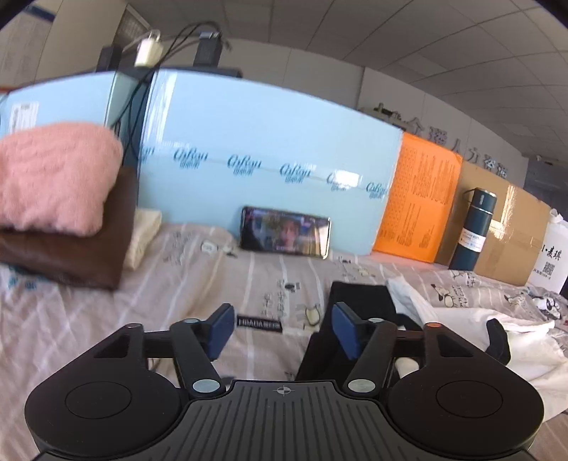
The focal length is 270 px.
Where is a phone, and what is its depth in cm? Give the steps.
Position in the image: (285, 235)
Edge pixels: (240, 227), (330, 237)
Size in the image = √((330 - 240)² + (237 - 227)²) = 91 px
Actual size ≈ 16.1 cm
Distance from the camera = focal length · actual size / size in the image = 270 · 16.1 / 91 = 47.8 cm
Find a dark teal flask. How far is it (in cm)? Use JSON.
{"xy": [470, 231], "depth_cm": 50.0}
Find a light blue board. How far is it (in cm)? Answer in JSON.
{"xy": [266, 149], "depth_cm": 40.3}
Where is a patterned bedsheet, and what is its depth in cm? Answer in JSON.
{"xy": [220, 283], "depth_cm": 29.8}
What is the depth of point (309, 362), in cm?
19.2
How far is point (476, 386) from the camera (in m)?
0.049
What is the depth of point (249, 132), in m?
0.385
